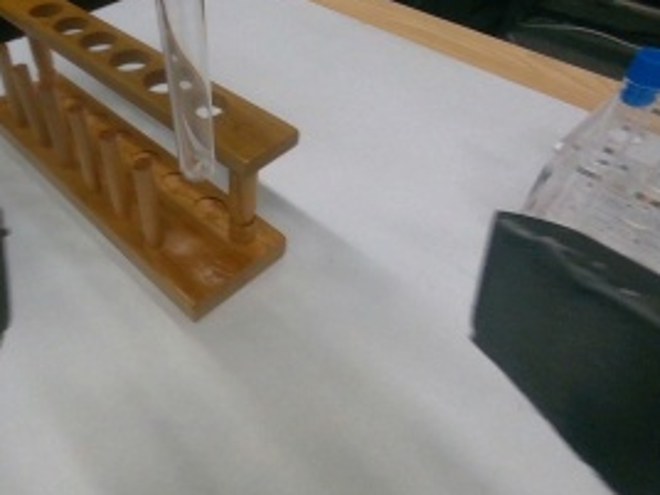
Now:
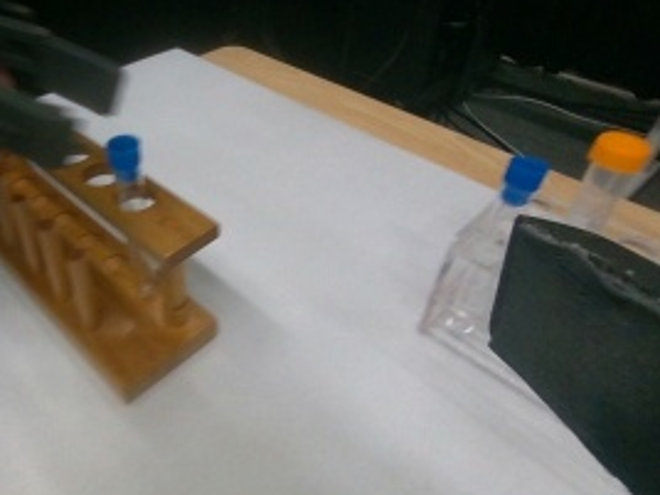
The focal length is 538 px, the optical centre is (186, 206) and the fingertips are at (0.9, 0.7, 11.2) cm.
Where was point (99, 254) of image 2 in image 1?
[157, 172]
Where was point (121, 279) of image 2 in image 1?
[181, 197]
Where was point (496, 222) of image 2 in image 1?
[608, 129]
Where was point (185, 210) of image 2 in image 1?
[261, 116]
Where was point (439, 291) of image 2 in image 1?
[530, 206]
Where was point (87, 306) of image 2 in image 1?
[150, 222]
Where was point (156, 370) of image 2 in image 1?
[224, 288]
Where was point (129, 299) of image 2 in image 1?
[191, 216]
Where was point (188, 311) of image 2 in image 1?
[255, 228]
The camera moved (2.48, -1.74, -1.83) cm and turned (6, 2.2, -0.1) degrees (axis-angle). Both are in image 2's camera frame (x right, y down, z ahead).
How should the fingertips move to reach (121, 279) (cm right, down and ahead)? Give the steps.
Same point in image 1: (181, 197)
Lens distortion: small
Corrected for the turn = (181, 197) rotated by (-6, -2.2, 0.1) degrees = (160, 253)
Disparity in x = 160 - 121 = 39 px
Pixels from centre = 160 - 186 = -26 px
Depth = (focal length * move right - pixels from centre * move ahead) / disparity = (538 * 2.48 - (-26) * (-1.83)) / 39 = (1334.24 - 47.58) / 39 = 1286.66 / 39 = 33.0 cm
Right of the camera = (x - centre x) * depth / focal length = (121 - 186) * 33.0 / 538 = -4.0 cm
Down from the camera = (y - centre y) * depth / focal length = (279 - 206) * 33.0 / 538 = 4.5 cm
From the fingertips = (right, down, depth) - fingertips = (-4.0, 4.5, 33.0) - (0.9, 0.7, 11.2) = (-4.9, 3.8, 21.8) cm
Between the fingers? no
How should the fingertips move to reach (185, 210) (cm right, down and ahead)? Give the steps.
Same point in image 1: (261, 116)
Lens distortion: small
Corrected for the turn = (261, 116) rotated by (-6, -2.2, 0.1) degrees = (239, 174)
Disparity in x = 239 - 185 = 54 px
Pixels from centre = 239 - 186 = 53 px
Depth = (focal length * move right - pixels from centre * move ahead) / disparity = (538 * 2.48 - 53 * (-1.83)) / 54 = (1334.24 - (-96.99)) / 54 = 1431.23 / 54 = 26.5 cm
Right of the camera = (x - centre x) * depth / focal length = (185 - 186) * 26.5 / 538 = 0.0 cm
Down from the camera = (y - centre y) * depth / focal length = (210 - 206) * 26.5 / 538 = 0.2 cm
From the fingertips = (right, down, depth) - fingertips = (0.0, 0.2, 26.5) - (0.9, 0.7, 11.2) = (-0.9, -0.5, 15.3) cm
Between the fingers? no
